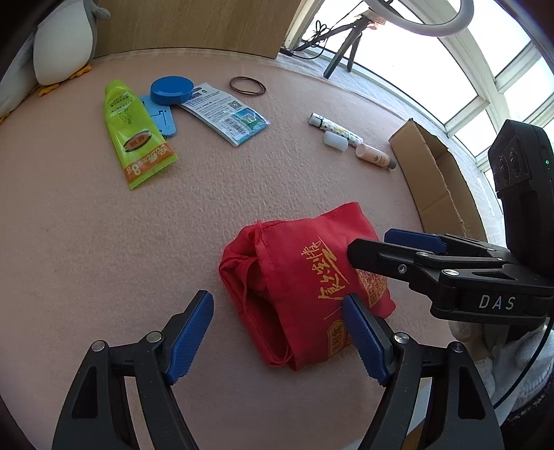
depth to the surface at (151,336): 6.8 cm
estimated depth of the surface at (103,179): 13.0 cm
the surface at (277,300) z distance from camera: 11.4 cm
